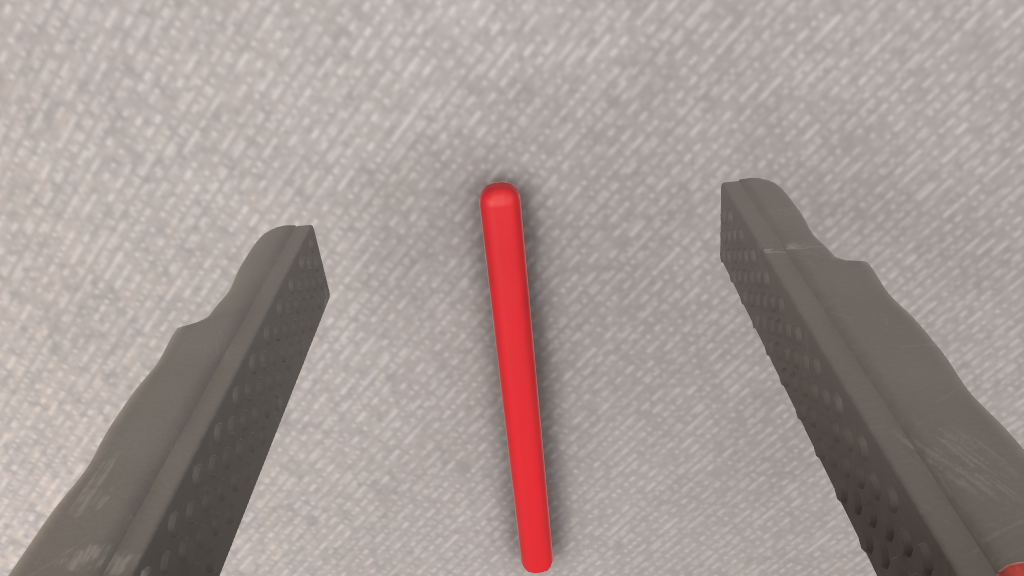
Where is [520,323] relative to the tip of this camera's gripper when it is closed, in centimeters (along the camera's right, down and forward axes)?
(0.1, 1.9, 4.5)

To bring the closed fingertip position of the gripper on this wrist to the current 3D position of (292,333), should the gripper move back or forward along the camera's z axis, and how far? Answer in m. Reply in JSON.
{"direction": "back", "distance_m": 0.021}

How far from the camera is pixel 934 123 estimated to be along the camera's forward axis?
0.650 feet

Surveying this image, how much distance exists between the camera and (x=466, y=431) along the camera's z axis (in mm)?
242

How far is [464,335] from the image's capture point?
22.6 cm

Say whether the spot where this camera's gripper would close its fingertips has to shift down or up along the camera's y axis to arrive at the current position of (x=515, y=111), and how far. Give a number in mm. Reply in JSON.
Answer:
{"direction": "up", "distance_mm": 32}

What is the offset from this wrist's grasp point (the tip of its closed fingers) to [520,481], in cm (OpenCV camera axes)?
(0.1, 6.6, 7.1)

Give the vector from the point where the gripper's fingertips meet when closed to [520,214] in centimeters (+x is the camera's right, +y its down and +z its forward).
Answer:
(0.1, -0.8, 3.3)

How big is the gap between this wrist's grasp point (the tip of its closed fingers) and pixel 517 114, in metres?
0.04

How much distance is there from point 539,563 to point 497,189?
12.3cm

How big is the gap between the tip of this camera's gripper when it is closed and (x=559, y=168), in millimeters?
42

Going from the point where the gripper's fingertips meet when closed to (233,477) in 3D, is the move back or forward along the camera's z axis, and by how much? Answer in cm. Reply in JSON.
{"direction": "back", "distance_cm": 5.3}

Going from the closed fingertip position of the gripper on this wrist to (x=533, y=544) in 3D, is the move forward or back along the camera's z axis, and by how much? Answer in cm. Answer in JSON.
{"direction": "forward", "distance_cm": 8.3}

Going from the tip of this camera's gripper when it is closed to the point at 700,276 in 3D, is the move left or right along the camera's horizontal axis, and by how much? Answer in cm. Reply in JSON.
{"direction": "right", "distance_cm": 4.8}

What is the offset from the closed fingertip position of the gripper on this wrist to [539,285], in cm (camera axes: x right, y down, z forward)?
(0.6, 0.9, 5.1)

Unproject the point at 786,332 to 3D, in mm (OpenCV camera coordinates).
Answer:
(41, 7, 122)

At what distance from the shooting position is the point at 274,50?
18.9cm

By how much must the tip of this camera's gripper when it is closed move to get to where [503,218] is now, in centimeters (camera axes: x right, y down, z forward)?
(-0.3, -0.7, 3.0)
